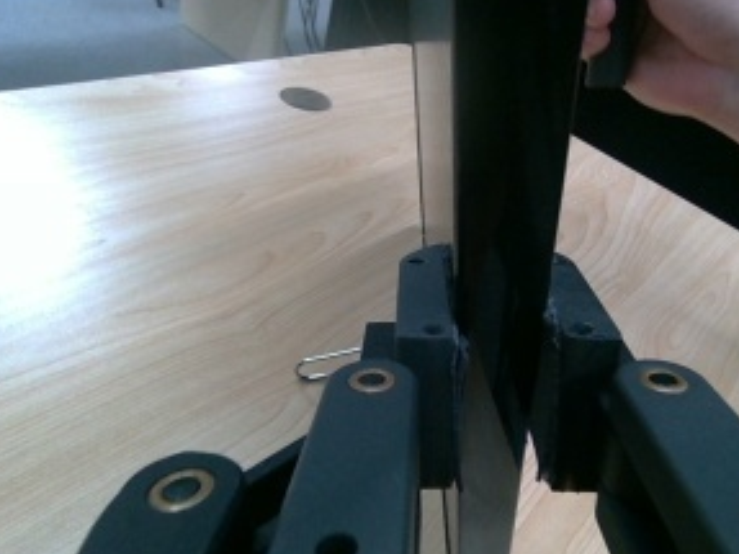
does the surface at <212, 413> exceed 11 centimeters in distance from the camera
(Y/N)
Y
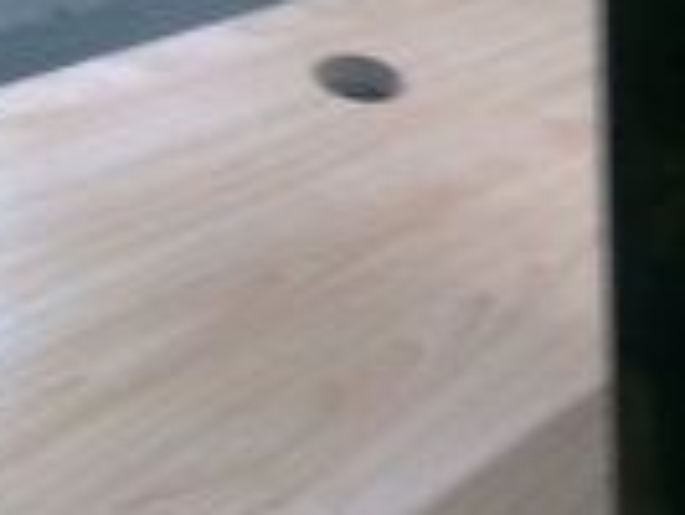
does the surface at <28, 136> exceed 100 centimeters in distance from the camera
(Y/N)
N
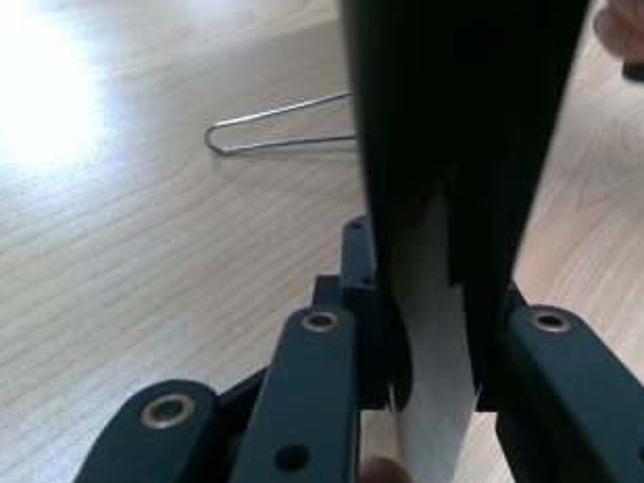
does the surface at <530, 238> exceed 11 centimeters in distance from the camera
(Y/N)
Y
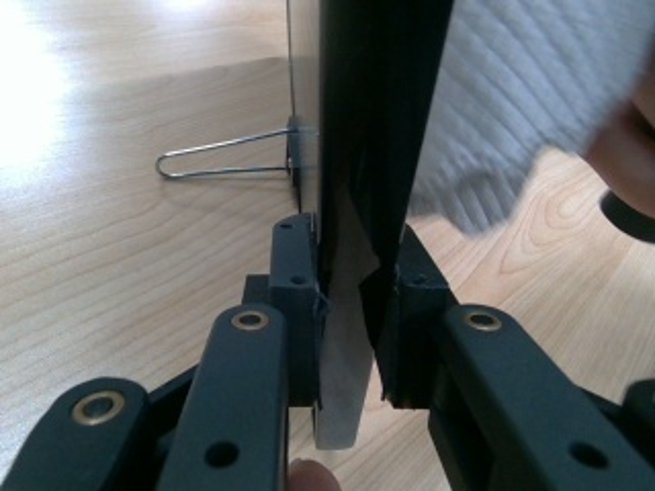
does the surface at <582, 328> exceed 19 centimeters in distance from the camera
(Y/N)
Y
